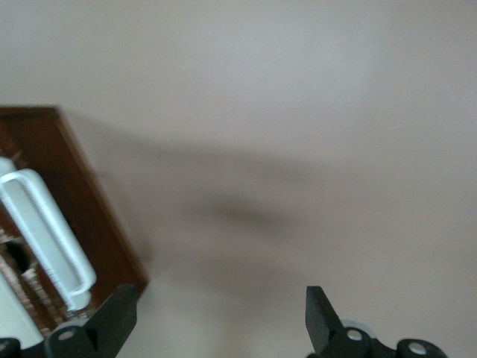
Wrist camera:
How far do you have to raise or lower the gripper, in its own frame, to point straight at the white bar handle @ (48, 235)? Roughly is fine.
Down: 2 inches.
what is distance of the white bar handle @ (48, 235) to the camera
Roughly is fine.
15 inches.
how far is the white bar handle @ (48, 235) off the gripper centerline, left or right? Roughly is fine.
Left: 9 inches.
